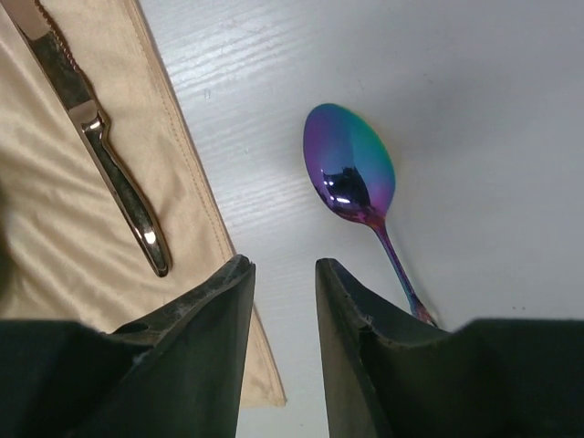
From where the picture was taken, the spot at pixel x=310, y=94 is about 191 mm away.
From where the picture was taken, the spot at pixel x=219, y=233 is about 232 mm away.
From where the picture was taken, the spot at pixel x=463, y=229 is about 216 mm away.
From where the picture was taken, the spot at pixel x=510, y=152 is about 195 mm away.
